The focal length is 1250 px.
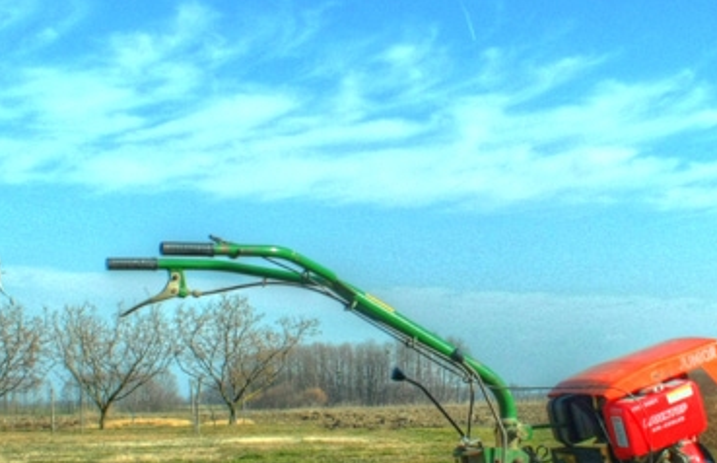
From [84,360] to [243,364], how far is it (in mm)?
7042

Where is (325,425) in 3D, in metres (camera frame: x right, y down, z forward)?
(-1.23, 7.48, 48.30)

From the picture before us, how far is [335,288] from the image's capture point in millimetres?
7550

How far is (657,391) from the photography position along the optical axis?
7.68 meters

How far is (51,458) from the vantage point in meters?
29.0

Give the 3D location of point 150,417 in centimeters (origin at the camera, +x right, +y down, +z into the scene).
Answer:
(-1047, 955, 6521)

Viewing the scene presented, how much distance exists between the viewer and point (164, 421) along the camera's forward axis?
193 ft

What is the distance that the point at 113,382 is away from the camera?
178ft

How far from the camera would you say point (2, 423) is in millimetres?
58739

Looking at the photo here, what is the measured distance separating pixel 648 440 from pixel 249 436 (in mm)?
31902

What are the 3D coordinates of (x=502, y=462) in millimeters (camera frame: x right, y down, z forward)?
(893, 1437, 7659)

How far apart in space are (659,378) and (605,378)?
0.36m

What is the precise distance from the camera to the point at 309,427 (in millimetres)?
46741

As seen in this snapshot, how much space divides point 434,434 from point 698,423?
1065 inches

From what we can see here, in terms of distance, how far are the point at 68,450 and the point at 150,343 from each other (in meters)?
22.4

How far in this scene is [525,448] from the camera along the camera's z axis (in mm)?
7955

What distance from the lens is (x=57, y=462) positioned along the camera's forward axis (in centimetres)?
2747

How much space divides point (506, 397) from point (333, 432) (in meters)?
32.2
